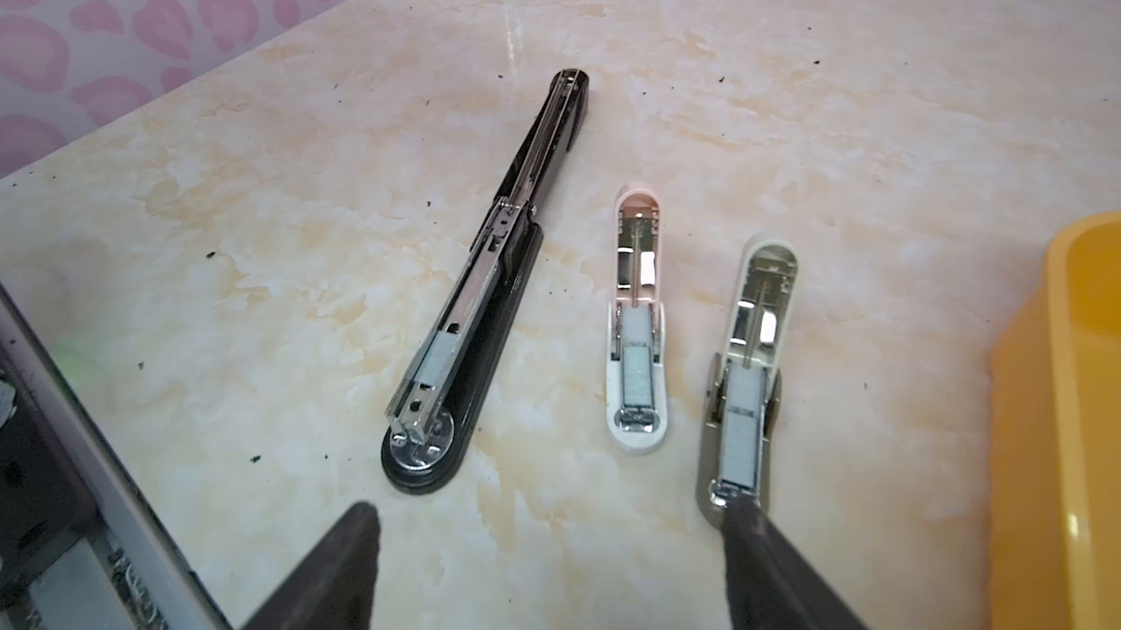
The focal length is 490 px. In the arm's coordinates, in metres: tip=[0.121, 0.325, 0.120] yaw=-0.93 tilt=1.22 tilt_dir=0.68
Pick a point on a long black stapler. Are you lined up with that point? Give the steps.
Long black stapler: at (494, 278)
Where the gripper would land if lowered vertically: (574, 626)
Gap right in the image ≈ -0.034 m
Gap up in the image ≈ 0.135 m
Image right, in the arm's axes = (cos(yaw), sin(yaw)) = (cos(-0.93), sin(-0.93)) = (0.598, -0.802)
Image up, in the arm's axes = (-sin(yaw), cos(yaw)) = (0.802, 0.598)
Move = gap right · image right + gap up · image up = -0.034 · (0.598, -0.802) + 0.135 · (0.802, 0.598) = (0.088, 0.108) m
Target = tip + move = (0.121, 0.325) + (0.088, 0.108) = (0.209, 0.433) m
Distance to move = √(0.088² + 0.108²) = 0.139 m
Lined up (within 0.02 m)? 0.139 ≥ 0.02, so no
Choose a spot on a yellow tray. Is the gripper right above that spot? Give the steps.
Yellow tray: at (1063, 415)
Where the gripper would land if lowered vertically: (574, 626)
Gap right in the image ≈ 0.154 m
Gap up in the image ≈ 0.038 m
Image right, in the arm's axes = (cos(yaw), sin(yaw)) = (cos(-0.93), sin(-0.93)) = (0.598, -0.802)
Image up, in the arm's axes = (-sin(yaw), cos(yaw)) = (0.802, 0.598)
Move = gap right · image right + gap up · image up = 0.154 · (0.598, -0.802) + 0.038 · (0.802, 0.598) = (0.123, -0.101) m
Target = tip + move = (0.121, 0.325) + (0.123, -0.101) = (0.244, 0.224) m
Distance to move = √(0.123² + (-0.101)²) = 0.159 m
Lined up (within 0.02 m)? 0.159 ≥ 0.02, so no
